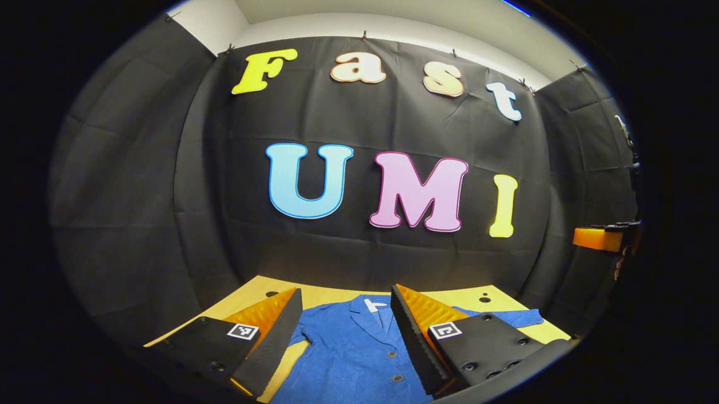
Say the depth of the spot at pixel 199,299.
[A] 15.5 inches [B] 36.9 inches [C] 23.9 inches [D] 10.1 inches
[C]
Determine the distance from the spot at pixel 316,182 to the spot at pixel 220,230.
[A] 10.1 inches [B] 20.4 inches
[B]
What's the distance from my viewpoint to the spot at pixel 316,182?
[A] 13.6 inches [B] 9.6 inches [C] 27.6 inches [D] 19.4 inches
[C]
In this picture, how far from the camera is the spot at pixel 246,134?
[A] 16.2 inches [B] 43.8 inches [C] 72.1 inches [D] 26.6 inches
[D]
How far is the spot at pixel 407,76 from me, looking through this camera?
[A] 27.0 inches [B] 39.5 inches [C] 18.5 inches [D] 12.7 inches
[A]
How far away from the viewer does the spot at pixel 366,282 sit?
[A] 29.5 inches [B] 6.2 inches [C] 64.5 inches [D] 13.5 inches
[A]
